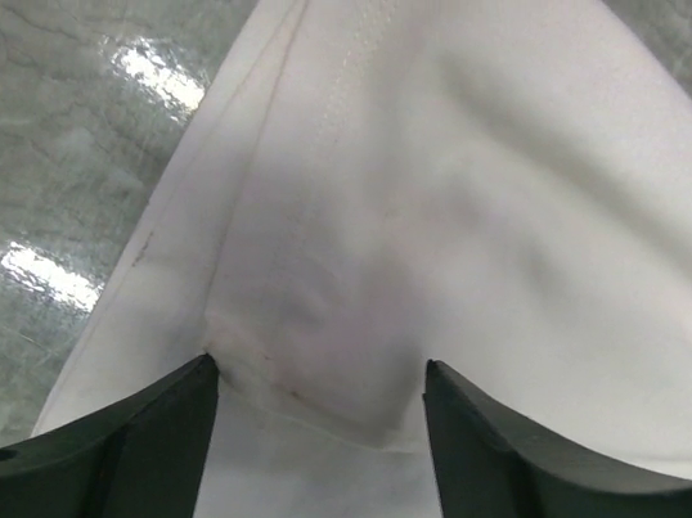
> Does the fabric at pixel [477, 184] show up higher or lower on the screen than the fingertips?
higher
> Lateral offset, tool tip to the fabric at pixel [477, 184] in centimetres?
5 right
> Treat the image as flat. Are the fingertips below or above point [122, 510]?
above
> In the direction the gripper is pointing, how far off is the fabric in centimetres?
5
